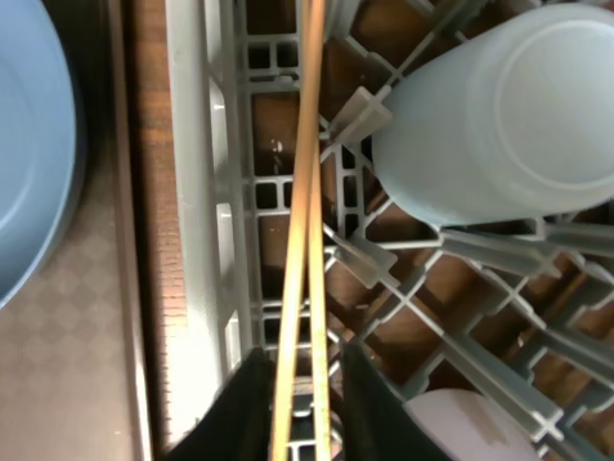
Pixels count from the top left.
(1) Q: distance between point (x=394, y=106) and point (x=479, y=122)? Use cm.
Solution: About 6.2 cm.
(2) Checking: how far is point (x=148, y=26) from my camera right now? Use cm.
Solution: About 20.9 cm.
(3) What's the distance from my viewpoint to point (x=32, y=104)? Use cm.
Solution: About 20.1 cm.
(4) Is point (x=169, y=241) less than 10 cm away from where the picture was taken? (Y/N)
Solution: N.
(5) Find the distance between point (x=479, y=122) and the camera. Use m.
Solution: About 0.114 m.
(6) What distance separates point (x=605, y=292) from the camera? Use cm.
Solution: About 20.7 cm.
